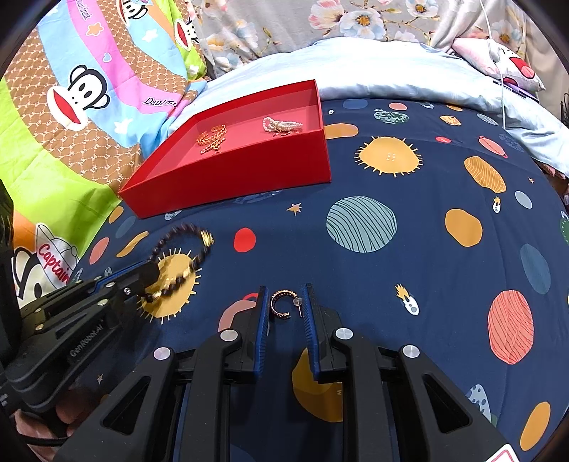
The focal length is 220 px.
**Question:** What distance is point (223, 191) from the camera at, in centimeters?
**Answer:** 19.7 cm

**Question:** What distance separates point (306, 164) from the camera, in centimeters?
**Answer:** 16.8 cm

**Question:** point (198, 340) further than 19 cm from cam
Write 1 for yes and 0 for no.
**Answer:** 0

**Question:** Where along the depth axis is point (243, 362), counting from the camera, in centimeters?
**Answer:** 6.6 cm

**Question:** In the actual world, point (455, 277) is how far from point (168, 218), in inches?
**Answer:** 10.5 in

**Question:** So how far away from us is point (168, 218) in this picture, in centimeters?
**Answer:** 22.3 cm

